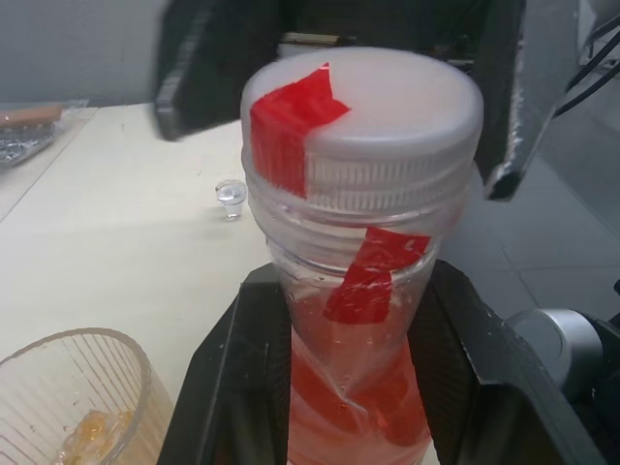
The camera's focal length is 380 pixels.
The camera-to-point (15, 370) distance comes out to 5.6 inches.
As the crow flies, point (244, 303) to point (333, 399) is 1.5 inches.
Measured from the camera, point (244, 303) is 2.6 inches away.
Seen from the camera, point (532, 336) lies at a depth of 14.9 inches.
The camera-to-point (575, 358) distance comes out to 13.7 inches.
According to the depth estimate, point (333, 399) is 3.5 inches from the camera.
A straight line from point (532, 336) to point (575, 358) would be 1.6 inches long.
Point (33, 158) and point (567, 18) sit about 22.3 inches from each other.
